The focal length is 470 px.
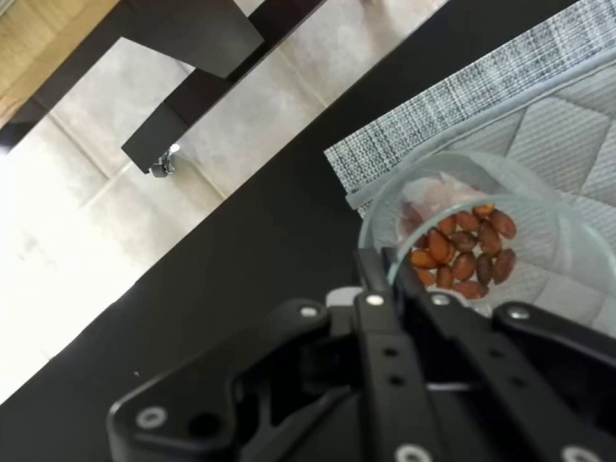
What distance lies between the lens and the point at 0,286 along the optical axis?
3.998 feet

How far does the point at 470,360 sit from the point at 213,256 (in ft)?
0.89

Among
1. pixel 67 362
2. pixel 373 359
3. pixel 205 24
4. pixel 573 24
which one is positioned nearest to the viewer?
pixel 373 359

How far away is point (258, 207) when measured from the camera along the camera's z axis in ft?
1.10

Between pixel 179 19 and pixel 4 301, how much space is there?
1087mm

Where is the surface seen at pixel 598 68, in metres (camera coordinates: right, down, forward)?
(0.182, -0.102, 0.302)

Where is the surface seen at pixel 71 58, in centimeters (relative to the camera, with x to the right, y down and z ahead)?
(-18.5, -13.4, 36.2)

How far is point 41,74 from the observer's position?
0.35 m

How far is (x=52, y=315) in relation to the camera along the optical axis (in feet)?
4.03

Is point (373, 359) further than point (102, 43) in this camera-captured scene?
No

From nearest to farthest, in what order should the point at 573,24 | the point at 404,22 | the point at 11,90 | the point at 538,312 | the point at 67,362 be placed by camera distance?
the point at 538,312, the point at 573,24, the point at 11,90, the point at 67,362, the point at 404,22

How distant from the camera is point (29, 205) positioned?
1.15 m

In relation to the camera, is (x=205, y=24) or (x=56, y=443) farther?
(x=205, y=24)

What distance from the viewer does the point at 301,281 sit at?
1.137 feet

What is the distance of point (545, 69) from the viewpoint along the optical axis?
307 millimetres

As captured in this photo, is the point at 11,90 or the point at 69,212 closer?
the point at 11,90

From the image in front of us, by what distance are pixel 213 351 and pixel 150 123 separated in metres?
0.92

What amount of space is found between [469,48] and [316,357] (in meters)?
0.26

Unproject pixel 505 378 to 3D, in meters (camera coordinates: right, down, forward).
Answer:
(0.037, 0.028, 0.090)

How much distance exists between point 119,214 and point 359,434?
1.16m

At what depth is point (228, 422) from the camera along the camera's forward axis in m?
0.09

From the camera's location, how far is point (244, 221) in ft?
1.11

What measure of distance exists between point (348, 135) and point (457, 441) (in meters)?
0.26
